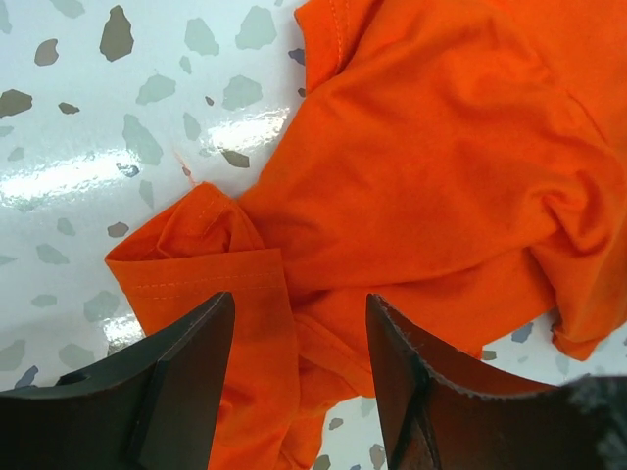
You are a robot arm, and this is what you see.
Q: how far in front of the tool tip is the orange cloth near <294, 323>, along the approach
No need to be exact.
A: 13 mm
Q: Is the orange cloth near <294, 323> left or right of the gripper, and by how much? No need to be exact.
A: 4 mm left
